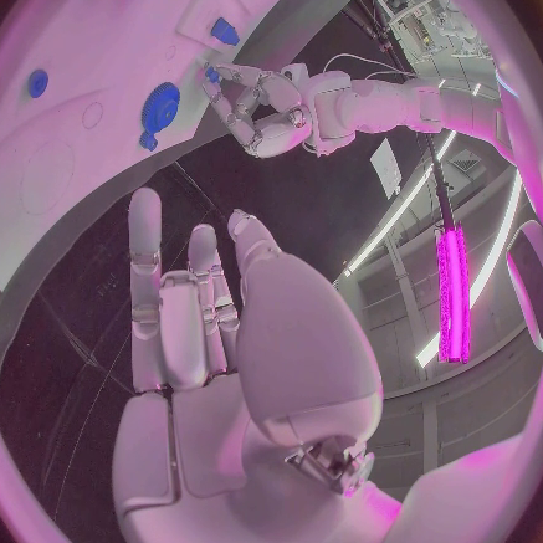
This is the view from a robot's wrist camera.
Input: Estimate the true distance between the point at (144, 165) and the point at (182, 237). (in millimeters) Leave out the unit.
Output: 557
Input: Compared with the point at (169, 182), is the point at (129, 300) closer to the camera? Reply YES or NO.
Output: YES.
Input: what is distance of the point at (229, 180) to the camera
(in millimeters) Leave out the unit.
Output: 875
Input: The point at (354, 175) is how far from the point at (182, 201), in millimeters? Leave out the unit.
Output: 1022
Input: Based on this photo, what's the distance between the point at (229, 180) and the point at (169, 182), in millimeters? Leave out the unit.
Output: 331
